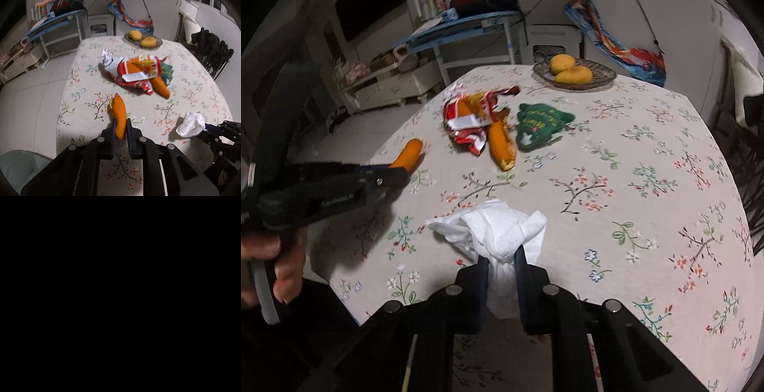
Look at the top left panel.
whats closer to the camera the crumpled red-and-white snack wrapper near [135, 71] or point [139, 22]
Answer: crumpled red-and-white snack wrapper near [135, 71]
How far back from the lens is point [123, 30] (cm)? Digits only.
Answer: 92.2
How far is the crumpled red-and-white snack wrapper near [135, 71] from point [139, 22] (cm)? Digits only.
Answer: 105.2
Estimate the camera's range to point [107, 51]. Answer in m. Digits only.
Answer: 0.184
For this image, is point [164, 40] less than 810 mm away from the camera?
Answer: yes
